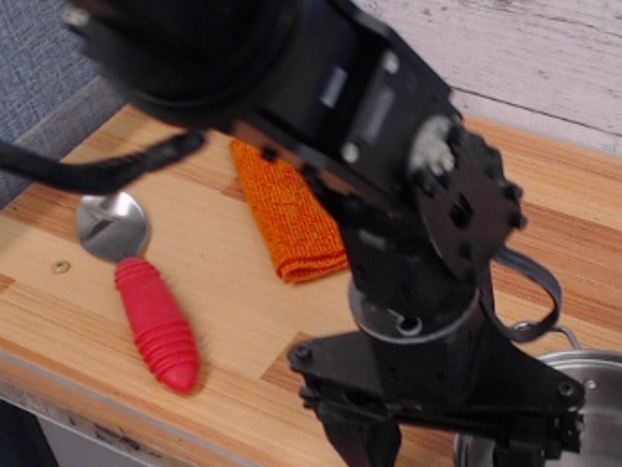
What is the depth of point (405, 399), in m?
0.359
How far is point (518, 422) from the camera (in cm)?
36.4
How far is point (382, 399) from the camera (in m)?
0.382
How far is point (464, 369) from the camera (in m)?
0.348
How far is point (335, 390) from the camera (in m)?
0.379
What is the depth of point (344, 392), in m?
0.378
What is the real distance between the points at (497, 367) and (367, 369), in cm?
4.4
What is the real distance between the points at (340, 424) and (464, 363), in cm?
5.7
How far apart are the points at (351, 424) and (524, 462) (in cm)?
6.1
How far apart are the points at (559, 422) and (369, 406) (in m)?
0.067
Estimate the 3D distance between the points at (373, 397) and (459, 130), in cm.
13.7
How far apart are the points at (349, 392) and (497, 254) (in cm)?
8.8
